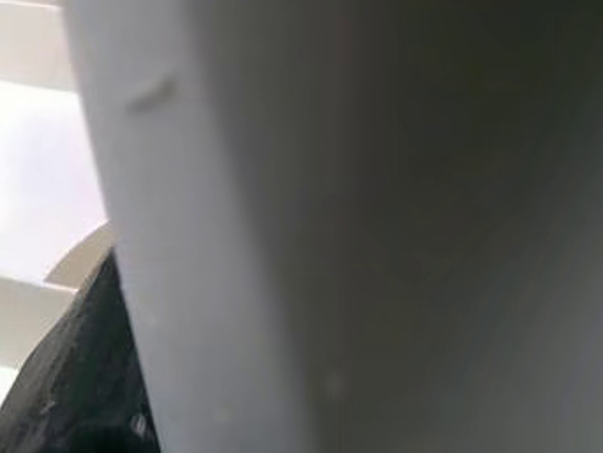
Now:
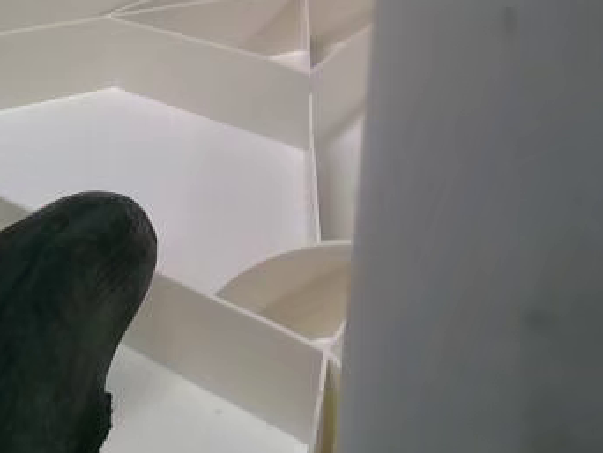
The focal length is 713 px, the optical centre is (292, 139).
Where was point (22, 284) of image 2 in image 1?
on the gripper
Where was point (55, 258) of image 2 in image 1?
on the gripper
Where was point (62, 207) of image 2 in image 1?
on the gripper
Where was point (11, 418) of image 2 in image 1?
out of view
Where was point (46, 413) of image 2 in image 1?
on the gripper
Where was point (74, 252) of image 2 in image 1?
on the gripper
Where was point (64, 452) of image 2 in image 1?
on the gripper
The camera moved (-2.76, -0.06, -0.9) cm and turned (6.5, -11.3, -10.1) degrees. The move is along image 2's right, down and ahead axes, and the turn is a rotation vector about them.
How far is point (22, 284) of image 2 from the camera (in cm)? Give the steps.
Match in image 1: it moves with the camera, so can't triangulate
Depth by eye ~ 6.8 cm
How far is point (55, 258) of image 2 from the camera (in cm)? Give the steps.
Match in image 1: it moves with the camera, so can't triangulate
Depth by eye ~ 7.4 cm
